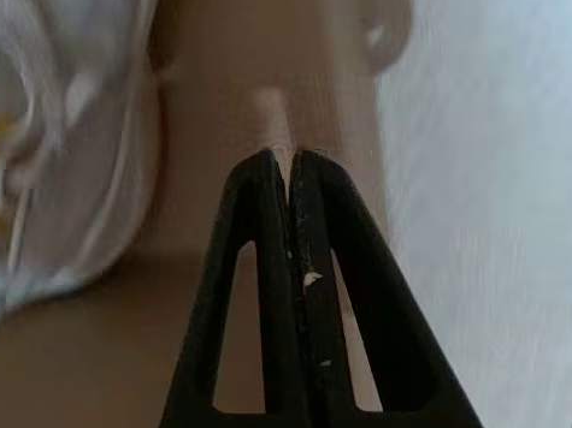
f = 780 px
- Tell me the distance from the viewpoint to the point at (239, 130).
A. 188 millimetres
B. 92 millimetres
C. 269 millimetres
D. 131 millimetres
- C
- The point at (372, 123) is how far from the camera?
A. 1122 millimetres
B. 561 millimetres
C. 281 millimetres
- C
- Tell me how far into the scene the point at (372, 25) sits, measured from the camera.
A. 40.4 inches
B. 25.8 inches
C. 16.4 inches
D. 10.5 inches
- D
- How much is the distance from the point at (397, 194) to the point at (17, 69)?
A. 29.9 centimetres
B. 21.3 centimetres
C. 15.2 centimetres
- C
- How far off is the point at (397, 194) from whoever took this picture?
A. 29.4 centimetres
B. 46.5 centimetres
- A
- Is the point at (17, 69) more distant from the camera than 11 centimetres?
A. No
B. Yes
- B
